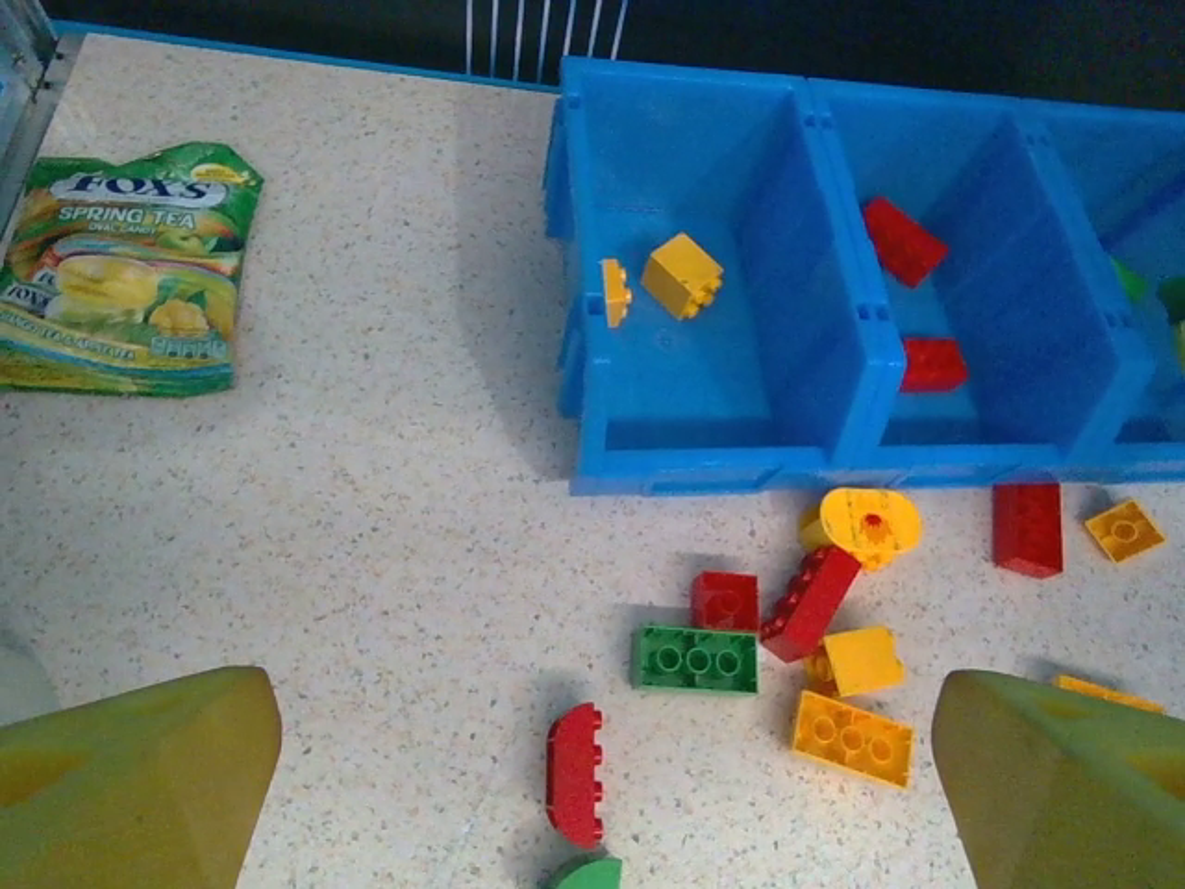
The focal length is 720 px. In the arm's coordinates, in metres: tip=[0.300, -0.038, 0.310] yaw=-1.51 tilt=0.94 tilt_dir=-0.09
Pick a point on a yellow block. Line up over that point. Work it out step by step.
Yellow block: pixel (680, 276)
Going straight down, the gripper lands at: (486, 767)
Offset right in the image ≈ 0.101 m
Offset up in the image ≈ 0.286 m
Image right, in the arm's axes = (cos(yaw), sin(yaw)) = (cos(-1.51), sin(-1.51)) = (0.061, -0.998)
Image up, in the arm's axes = (-sin(yaw), cos(yaw)) = (0.998, 0.061)
Move = offset right * image right + offset up * image up = 0.101 * (0.061, -0.998) + 0.286 * (0.998, 0.061) = (0.292, -0.083) m
New position = tip + move = (0.300, -0.038) + (0.292, -0.083) = (0.592, -0.121) m
Distance to move = sqrt(0.292^2 + (-0.083)^2) = 0.304 m
Lined up before the move (within 0.02 m)? 0.304 >= 0.02, so no
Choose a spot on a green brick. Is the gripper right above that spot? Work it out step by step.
Green brick: pixel (680, 658)
Going straight down, the gripper lands at: (486, 767)
Offset right in the image ≈ 0.095 m
Offset up in the image ≈ 0.053 m
Image right, in the arm's axes = (cos(yaw), sin(yaw)) = (cos(-1.51), sin(-1.51)) = (0.061, -0.998)
Image up, in the arm's axes = (-sin(yaw), cos(yaw)) = (0.998, 0.061)
Move = offset right * image right + offset up * image up = 0.095 * (0.061, -0.998) + 0.053 * (0.998, 0.061) = (0.059, -0.092) m
New position = tip + move = (0.300, -0.038) + (0.059, -0.092) = (0.359, -0.130) m
Distance to move = sqrt(0.059^2 + (-0.092)^2) = 0.109 m
Lined up (within 0.02 m)? 0.109 >= 0.02, so no
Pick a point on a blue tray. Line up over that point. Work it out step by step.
Blue tray: pixel (763, 393)
Going straight down, the gripper lands at: (486, 767)
Offset right in the image ≈ 0.164 m
Offset up in the image ≈ 0.225 m
Image right, in the arm's axes = (cos(yaw), sin(yaw)) = (cos(-1.51), sin(-1.51)) = (0.061, -0.998)
Image up, in the arm's axes = (-sin(yaw), cos(yaw)) = (0.998, 0.061)
Move = offset right * image right + offset up * image up = 0.164 * (0.061, -0.998) + 0.225 * (0.998, 0.061) = (0.235, -0.150) m
New position = tip + move = (0.300, -0.038) + (0.235, -0.150) = (0.535, -0.188) m
Distance to move = sqrt(0.235^2 + (-0.150)^2) = 0.279 m
Lined up before the move (within 0.02 m)? 0.279 >= 0.02, so no
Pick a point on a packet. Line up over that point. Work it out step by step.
Packet: pixel (121, 273)
Going straight down, the gripper lands at: (486, 767)
Offset right in the image ≈ -0.223 m
Offset up in the image ≈ 0.249 m
Image right, in the arm's axes = (cos(yaw), sin(yaw)) = (cos(-1.51), sin(-1.51)) = (0.061, -0.998)
Image up, in the arm's axes = (-sin(yaw), cos(yaw)) = (0.998, 0.061)
Move = offset right * image right + offset up * image up = -0.223 * (0.061, -0.998) + 0.249 * (0.998, 0.061) = (0.235, 0.238) m
New position = tip + move = (0.300, -0.038) + (0.235, 0.238) = (0.535, 0.200) m
Distance to move = sqrt(0.235^2 + 0.238^2) = 0.334 m
Lined up before the move (within 0.02 m)? 0.334 >= 0.02, so no
